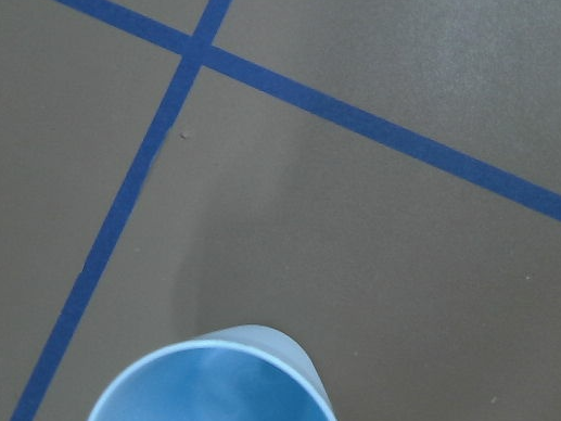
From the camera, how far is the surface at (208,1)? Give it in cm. 22.8
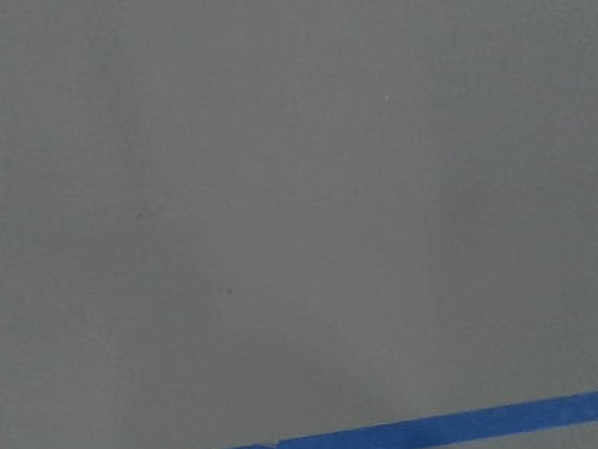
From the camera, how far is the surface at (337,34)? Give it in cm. 23.0
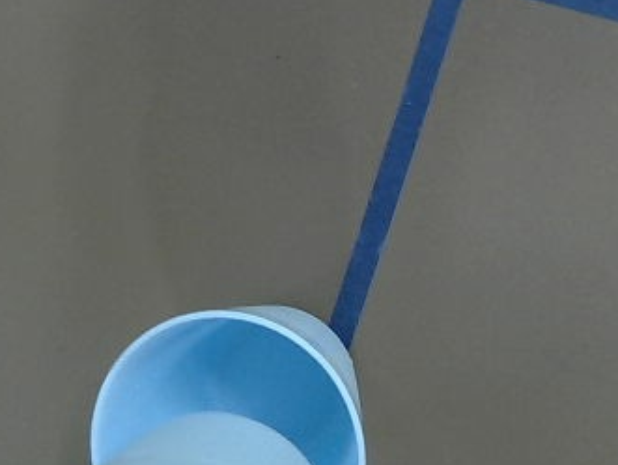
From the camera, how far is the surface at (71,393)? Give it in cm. 33.1
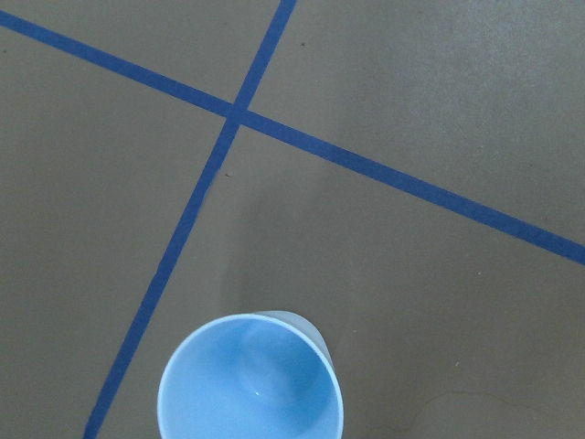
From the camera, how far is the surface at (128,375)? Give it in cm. 26.6
